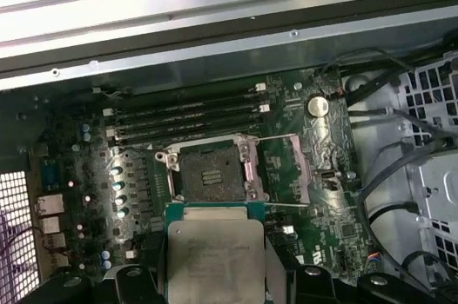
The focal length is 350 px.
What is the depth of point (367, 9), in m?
0.196
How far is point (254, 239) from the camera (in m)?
0.153
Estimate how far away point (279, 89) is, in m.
0.343
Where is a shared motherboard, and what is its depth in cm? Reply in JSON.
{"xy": [260, 138], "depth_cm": 33.7}
